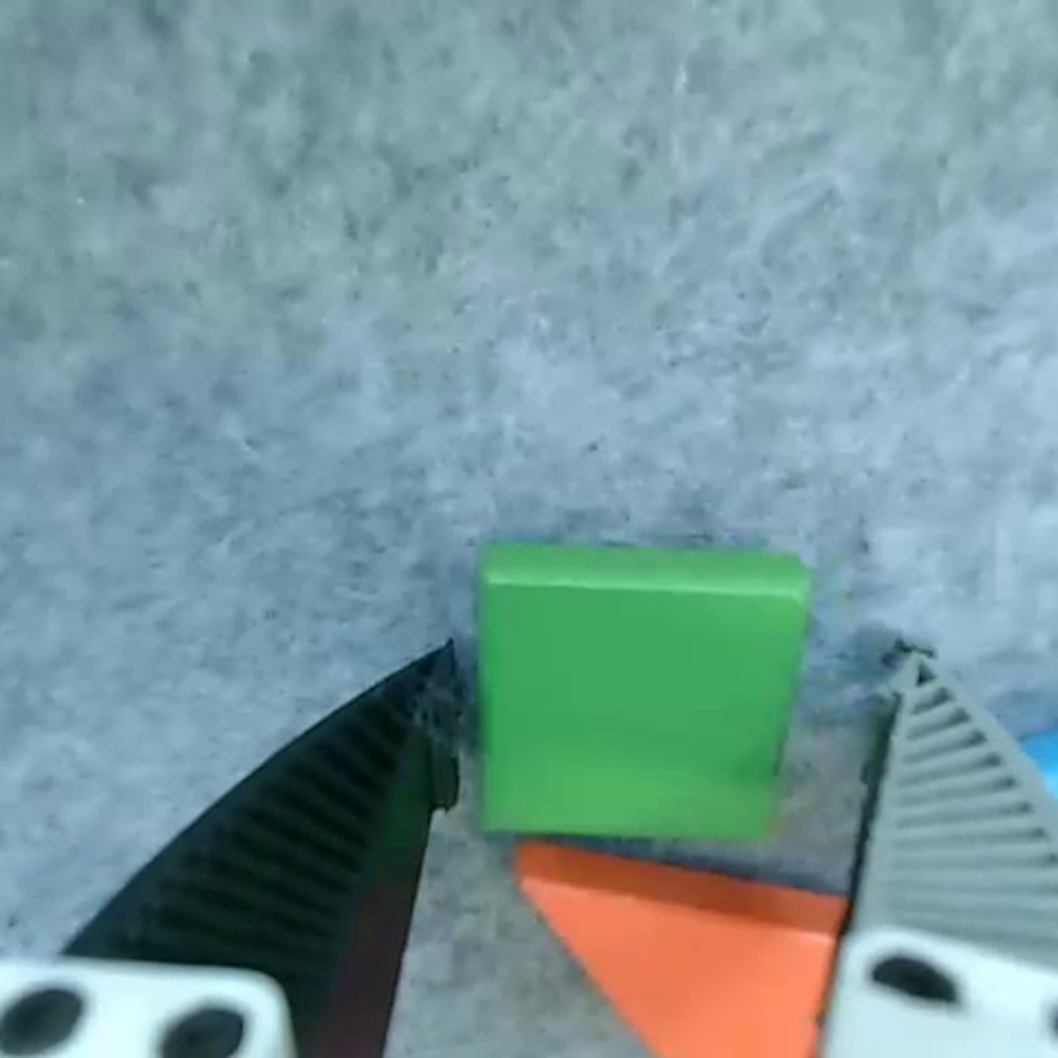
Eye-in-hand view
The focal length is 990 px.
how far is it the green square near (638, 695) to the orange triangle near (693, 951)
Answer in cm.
3.7 centimetres
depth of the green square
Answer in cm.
10.8 centimetres
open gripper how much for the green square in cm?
3.4 centimetres
